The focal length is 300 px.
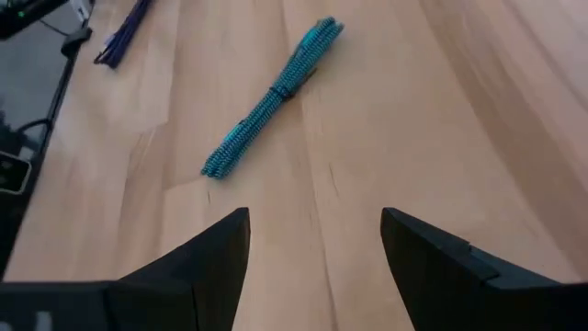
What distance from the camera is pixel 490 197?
166 millimetres

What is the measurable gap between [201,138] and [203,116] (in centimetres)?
2.6

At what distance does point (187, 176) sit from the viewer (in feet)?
0.860

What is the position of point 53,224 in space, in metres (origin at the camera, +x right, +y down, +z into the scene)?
(-0.248, 0.061, 0.309)

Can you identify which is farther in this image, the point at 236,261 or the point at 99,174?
the point at 99,174

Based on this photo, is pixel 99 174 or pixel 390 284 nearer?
pixel 390 284

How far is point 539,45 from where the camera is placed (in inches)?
7.57

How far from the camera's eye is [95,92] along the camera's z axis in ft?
1.309

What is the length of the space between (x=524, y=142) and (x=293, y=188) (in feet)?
0.473

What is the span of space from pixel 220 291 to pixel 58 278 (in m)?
0.289

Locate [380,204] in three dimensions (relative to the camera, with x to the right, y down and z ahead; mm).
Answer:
(56, 24, 187)

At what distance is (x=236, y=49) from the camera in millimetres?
314

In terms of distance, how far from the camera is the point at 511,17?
0.682ft

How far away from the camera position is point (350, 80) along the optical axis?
9.37 inches

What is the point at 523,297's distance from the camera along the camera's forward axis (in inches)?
1.99

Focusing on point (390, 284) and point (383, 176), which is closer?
point (390, 284)

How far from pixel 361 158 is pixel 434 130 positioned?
0.050 m

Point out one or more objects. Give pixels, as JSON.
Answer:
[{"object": "dark blue-purple cable", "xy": [124, 33]}]
